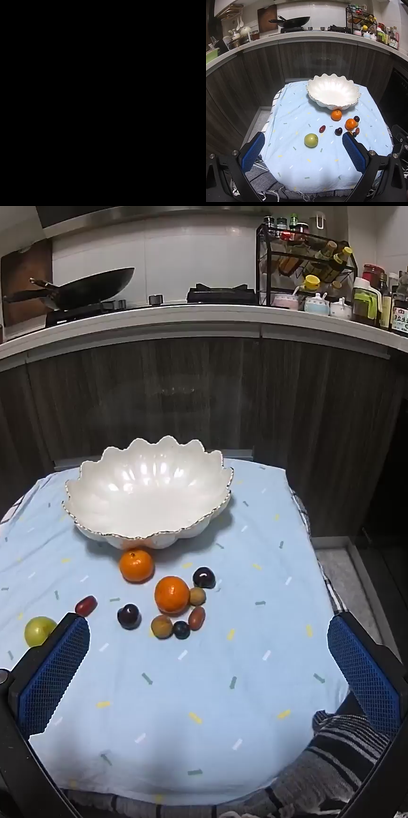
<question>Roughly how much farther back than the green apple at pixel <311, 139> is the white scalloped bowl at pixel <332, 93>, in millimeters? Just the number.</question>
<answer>247</answer>
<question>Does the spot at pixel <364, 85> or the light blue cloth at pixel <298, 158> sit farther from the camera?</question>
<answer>spot at pixel <364, 85></answer>
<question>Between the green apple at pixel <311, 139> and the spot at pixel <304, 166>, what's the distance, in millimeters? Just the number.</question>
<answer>94</answer>
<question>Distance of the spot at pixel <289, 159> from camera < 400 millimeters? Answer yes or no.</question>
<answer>yes</answer>
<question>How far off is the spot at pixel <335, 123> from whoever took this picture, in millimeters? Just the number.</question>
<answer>390</answer>
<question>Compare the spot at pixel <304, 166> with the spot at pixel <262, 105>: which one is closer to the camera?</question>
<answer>spot at pixel <304, 166></answer>
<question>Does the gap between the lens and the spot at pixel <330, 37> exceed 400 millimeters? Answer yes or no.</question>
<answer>yes</answer>
